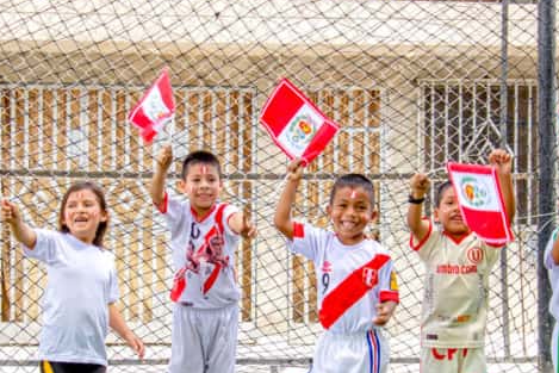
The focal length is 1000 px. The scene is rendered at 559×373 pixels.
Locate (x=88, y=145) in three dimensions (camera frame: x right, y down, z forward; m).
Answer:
(-1.29, -0.27, 6.73)

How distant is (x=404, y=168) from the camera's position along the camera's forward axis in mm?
7495

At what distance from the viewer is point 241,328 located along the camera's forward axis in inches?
262

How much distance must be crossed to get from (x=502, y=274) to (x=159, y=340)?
238 cm

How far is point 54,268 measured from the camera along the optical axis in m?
3.89

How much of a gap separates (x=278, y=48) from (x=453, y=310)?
3.53 metres

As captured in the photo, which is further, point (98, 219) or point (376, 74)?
point (376, 74)

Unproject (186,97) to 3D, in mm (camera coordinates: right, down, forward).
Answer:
(-637, -609, 6812)

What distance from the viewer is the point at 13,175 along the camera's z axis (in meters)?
5.38

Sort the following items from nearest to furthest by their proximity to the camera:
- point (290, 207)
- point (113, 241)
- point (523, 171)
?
point (290, 207) → point (113, 241) → point (523, 171)

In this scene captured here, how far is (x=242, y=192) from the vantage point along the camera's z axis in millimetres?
6771

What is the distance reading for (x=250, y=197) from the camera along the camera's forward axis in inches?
258

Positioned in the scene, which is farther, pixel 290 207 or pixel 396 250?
pixel 396 250

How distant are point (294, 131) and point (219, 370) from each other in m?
1.13

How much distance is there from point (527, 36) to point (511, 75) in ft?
2.38

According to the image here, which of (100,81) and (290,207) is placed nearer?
(290,207)

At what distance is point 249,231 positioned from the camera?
4072 mm

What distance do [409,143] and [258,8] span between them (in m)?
1.48

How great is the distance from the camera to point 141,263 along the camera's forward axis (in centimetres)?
741

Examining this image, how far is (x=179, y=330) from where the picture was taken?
4263 millimetres

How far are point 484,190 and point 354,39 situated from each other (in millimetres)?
3739

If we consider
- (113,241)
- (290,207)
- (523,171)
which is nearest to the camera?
(290,207)

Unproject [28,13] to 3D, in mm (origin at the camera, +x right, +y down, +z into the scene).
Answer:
(-1553, -1066, 6141)
